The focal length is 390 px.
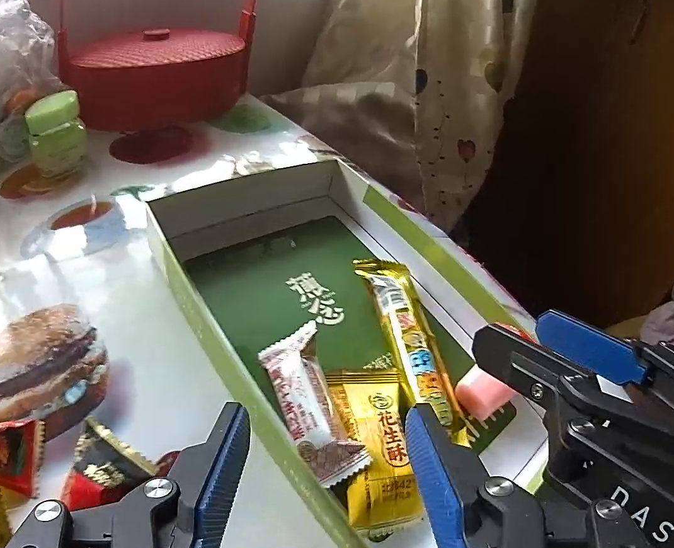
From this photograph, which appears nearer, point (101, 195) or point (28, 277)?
point (28, 277)

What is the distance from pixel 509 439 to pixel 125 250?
26.2 centimetres

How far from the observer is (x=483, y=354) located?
0.468ft

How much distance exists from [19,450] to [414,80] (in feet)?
2.119

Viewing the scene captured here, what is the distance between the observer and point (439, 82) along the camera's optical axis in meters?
0.566

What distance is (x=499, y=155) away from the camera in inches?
27.80

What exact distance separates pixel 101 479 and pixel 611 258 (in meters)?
0.971

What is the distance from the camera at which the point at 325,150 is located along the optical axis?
1.223ft

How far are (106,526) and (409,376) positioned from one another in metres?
0.152

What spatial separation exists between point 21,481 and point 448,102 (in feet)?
2.252

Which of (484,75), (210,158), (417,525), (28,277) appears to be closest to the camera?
(417,525)

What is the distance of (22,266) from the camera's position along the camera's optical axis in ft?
0.643

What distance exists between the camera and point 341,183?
0.287 meters

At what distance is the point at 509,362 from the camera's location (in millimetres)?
132

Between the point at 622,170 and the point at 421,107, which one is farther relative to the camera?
the point at 622,170

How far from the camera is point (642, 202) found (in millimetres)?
639

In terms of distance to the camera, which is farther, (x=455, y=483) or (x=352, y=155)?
(x=352, y=155)

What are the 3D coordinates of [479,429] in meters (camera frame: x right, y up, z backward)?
(0.079, -0.083, -0.189)

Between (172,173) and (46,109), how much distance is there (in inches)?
5.22

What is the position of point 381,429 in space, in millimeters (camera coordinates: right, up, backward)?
(20, -68, -160)

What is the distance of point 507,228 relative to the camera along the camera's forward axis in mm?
877

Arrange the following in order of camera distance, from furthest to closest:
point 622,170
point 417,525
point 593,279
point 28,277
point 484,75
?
1. point 593,279
2. point 622,170
3. point 484,75
4. point 28,277
5. point 417,525

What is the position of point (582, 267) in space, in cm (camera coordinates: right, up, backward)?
(59.4, 3.1, -80.5)
